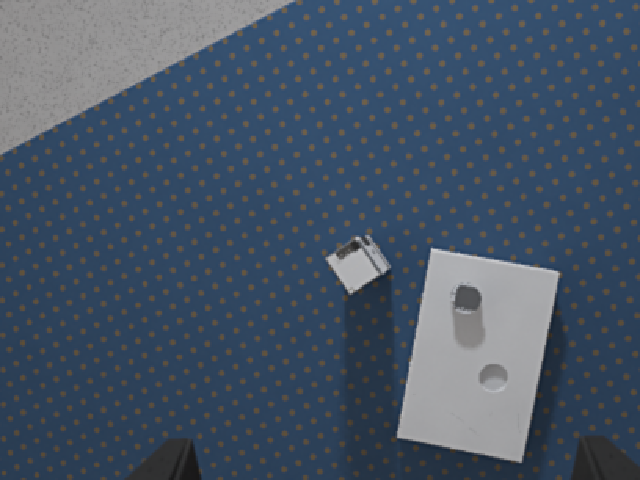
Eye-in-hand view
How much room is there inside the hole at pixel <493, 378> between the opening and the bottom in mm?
5 mm
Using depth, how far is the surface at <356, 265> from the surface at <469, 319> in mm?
79 mm
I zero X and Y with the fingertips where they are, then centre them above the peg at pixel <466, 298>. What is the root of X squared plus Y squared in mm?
32 mm
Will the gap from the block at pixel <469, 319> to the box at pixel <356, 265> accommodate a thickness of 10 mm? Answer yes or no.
yes
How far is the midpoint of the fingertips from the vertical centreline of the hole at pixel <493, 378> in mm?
53 mm
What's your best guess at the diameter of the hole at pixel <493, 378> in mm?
16 mm
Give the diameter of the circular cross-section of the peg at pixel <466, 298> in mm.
16 mm
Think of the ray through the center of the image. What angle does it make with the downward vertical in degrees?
10 degrees
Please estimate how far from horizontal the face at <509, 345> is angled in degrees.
0 degrees
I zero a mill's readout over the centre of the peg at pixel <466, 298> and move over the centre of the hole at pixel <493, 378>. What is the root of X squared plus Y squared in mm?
47 mm
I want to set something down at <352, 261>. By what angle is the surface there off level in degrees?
0 degrees
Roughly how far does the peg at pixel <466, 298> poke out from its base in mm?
11 mm
